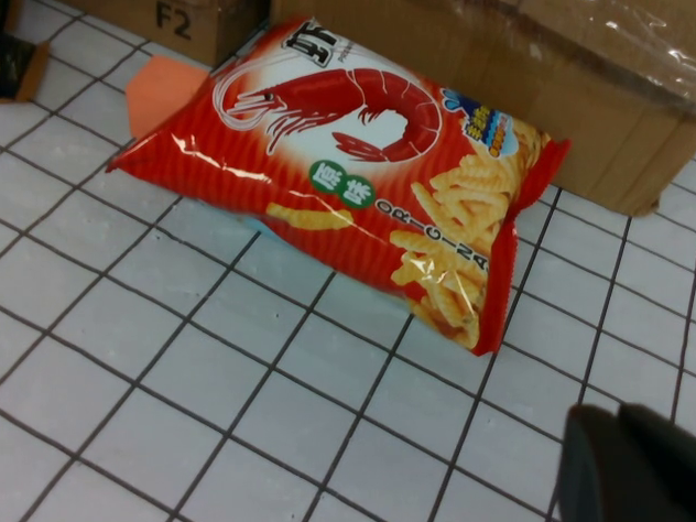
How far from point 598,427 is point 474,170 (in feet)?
0.87

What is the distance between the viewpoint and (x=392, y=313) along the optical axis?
35.9cm

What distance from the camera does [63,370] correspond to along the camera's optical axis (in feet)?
0.99

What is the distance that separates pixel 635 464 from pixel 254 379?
24.2 cm

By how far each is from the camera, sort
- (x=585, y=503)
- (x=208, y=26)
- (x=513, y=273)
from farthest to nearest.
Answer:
(x=208, y=26) > (x=513, y=273) > (x=585, y=503)

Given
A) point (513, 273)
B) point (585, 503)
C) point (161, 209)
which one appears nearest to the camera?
point (585, 503)

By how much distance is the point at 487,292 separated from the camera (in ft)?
1.10

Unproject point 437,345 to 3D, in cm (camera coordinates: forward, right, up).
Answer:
(35.2, 4.7, -4.5)

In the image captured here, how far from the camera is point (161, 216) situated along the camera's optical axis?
1.195 feet

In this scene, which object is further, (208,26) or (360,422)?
(208,26)

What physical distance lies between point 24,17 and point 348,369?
0.31 meters

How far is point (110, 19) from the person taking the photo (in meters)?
0.44

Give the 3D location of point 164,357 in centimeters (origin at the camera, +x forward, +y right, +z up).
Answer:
(31.5, -8.6, -4.6)

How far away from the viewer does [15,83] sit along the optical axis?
1.304ft

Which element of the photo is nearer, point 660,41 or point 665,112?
point 660,41

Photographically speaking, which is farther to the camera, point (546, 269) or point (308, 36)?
point (546, 269)

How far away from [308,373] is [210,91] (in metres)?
0.15

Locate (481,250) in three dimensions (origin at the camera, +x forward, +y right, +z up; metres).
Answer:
(0.337, 0.067, 0.005)

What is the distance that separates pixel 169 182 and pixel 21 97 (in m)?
0.12

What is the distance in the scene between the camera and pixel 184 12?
1.370ft

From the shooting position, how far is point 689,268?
16.83 inches

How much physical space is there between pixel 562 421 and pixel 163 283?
214 millimetres

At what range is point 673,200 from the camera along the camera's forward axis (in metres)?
0.47
